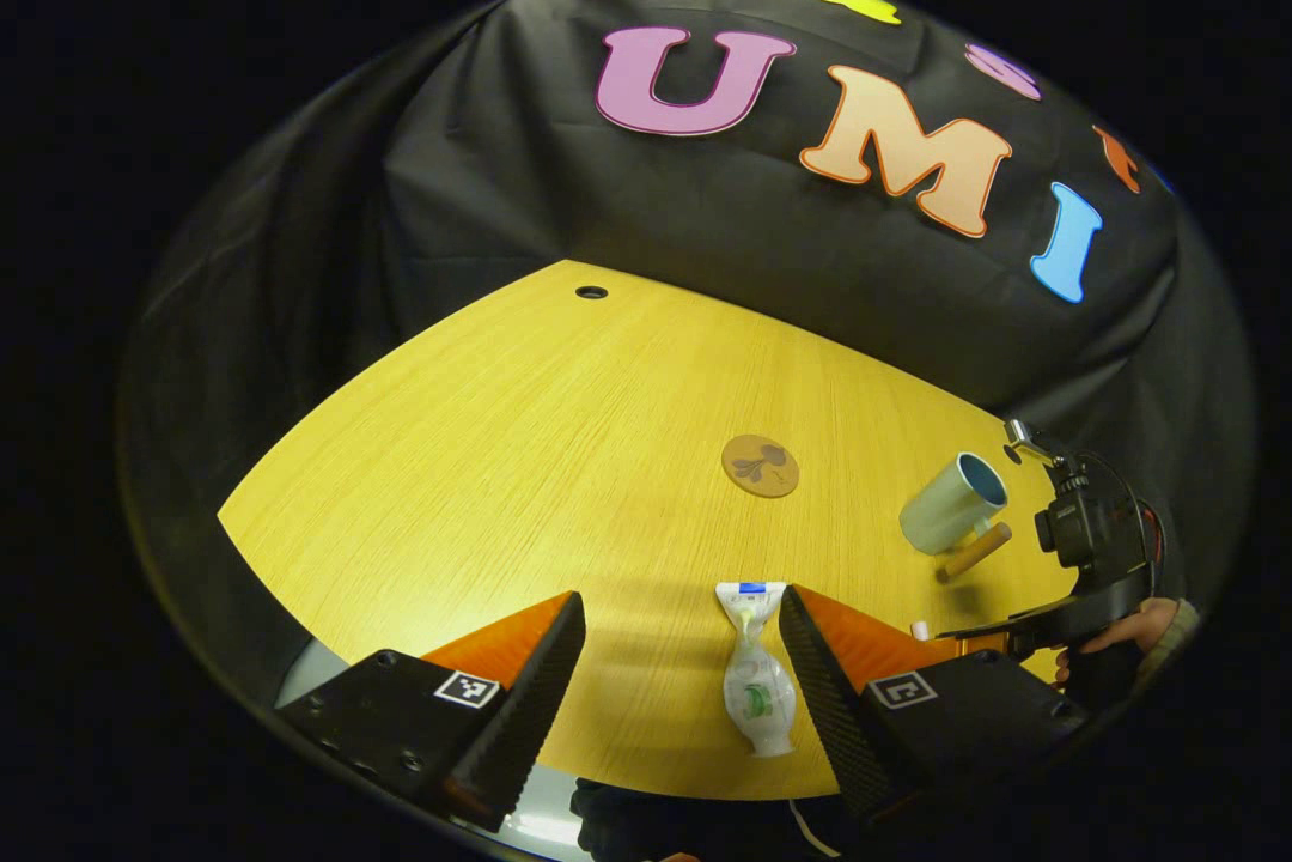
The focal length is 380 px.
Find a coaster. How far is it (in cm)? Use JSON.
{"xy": [760, 465], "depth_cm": 40.1}
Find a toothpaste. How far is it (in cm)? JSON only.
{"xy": [756, 683], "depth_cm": 20.3}
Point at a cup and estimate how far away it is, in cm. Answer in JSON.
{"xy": [952, 503], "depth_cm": 30.3}
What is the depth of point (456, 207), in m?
0.53
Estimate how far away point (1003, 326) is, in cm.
51.2
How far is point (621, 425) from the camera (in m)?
0.40
